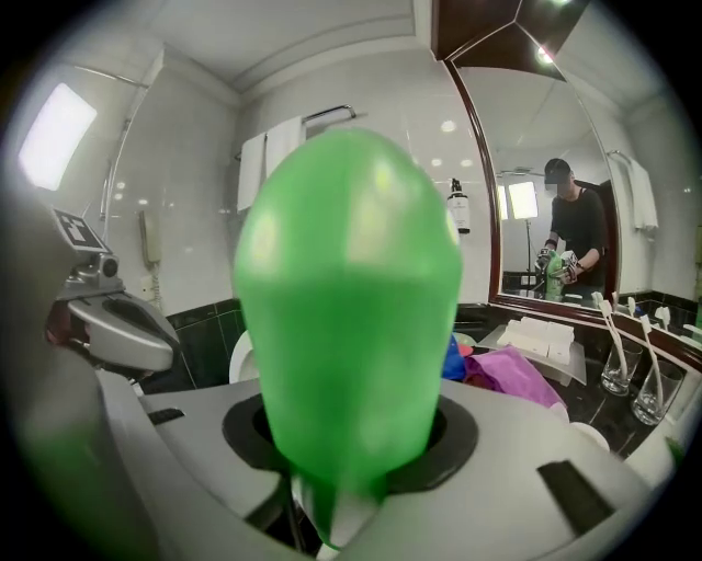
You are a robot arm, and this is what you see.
### Point <285, 363> and point <486, 347>: which one is nearer to the camera? Return JSON.
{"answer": "point <285, 363>"}

### i need the depth for point <212, 253>
I need it in m. Round it. Return JSON.
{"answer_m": 0.67}

### depth of point <381, 294>
I need it in m. Round it. Return JSON.
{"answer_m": 0.04}

### checking depth order, point <506, 290> or point <237, 323> nearer the camera? Return JSON.
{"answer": "point <506, 290>"}

### Point <228, 237> — depth? I need it in m. Round it. Return JSON.
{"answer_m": 0.74}

